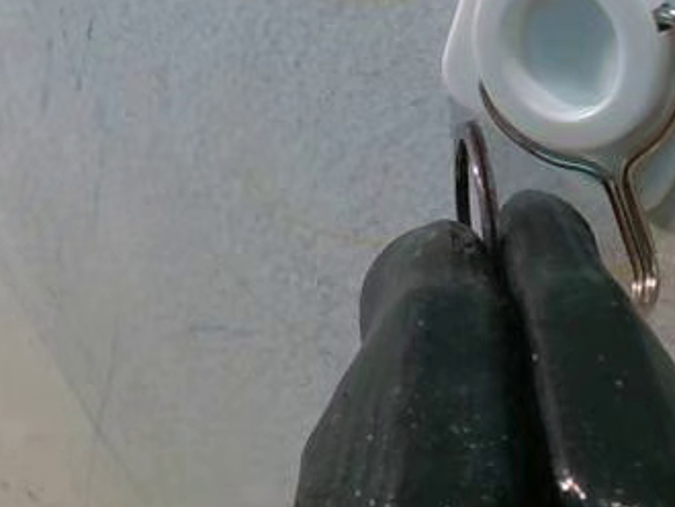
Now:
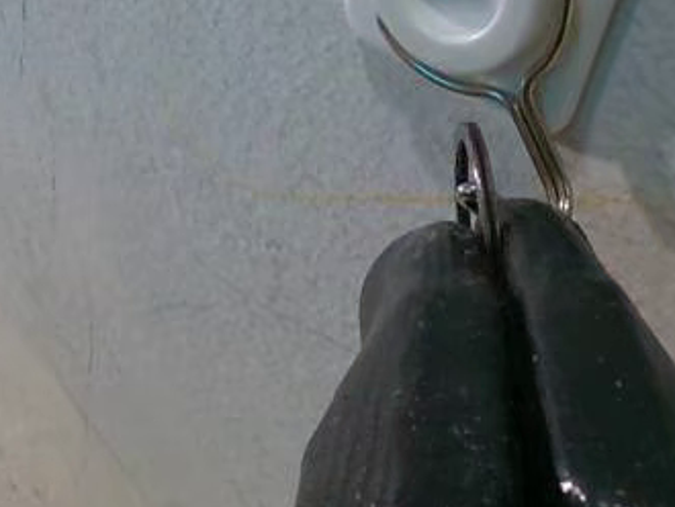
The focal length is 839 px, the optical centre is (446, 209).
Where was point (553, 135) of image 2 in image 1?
[646, 215]
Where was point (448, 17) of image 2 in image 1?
[555, 94]
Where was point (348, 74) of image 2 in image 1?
[433, 130]
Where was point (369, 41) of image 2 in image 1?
[460, 102]
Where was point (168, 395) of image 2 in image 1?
[191, 414]
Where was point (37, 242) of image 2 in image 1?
[70, 252]
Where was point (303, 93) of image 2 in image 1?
[382, 142]
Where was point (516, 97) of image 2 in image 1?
[613, 174]
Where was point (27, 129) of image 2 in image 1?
[75, 143]
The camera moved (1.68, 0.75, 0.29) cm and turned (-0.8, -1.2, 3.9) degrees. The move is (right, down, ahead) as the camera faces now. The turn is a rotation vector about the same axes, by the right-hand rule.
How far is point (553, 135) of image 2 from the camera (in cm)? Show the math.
In image 1: (646, 215)
Lens distortion: small
With the camera's turn undone = (646, 215) rotated by (0.8, 1.2, -3.9) degrees = (664, 189)
Disparity in x = 664 - 553 = 111 px
Pixels from centre = 664 - 446 = 218 px
Depth = (focal length * move right - pixels from centre * move ahead) / disparity = (839 * 1.68 - 218 * 0.29) / 111 = (1409.52 - 63.22) / 111 = 1346.3 / 111 = 12.1 cm
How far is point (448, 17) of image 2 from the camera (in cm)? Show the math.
In image 1: (555, 94)
Lens distortion: small
With the camera's turn undone = (555, 94) rotated by (0.8, 1.2, -3.9) degrees = (565, 74)
Disparity in x = 565 - 448 = 117 px
Pixels from centre = 565 - 446 = 119 px
Depth = (focal length * move right - pixels from centre * move ahead) / disparity = (839 * 1.68 - 119 * 0.29) / 117 = (1409.52 - 34.51) / 117 = 1375.01 / 117 = 11.8 cm
